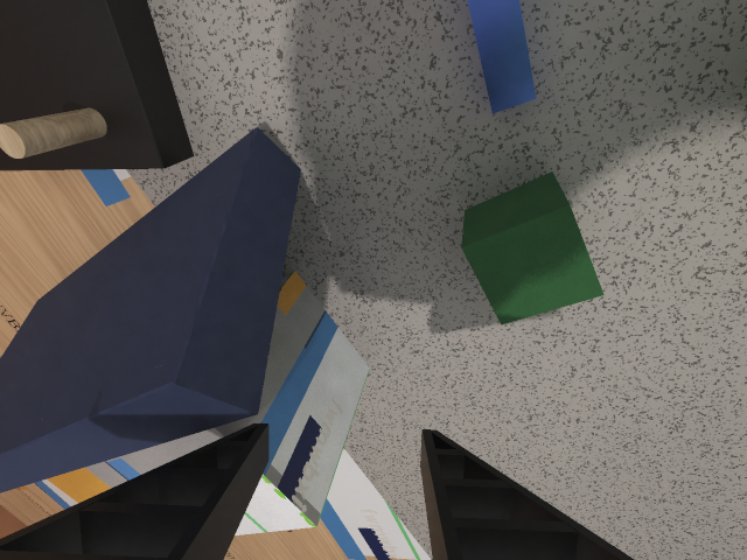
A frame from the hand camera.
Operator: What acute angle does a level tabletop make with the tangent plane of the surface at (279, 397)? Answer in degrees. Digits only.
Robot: 90
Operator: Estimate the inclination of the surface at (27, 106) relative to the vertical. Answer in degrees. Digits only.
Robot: 90
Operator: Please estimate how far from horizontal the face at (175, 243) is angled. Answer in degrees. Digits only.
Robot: 66
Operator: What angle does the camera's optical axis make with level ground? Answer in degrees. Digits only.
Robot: 56
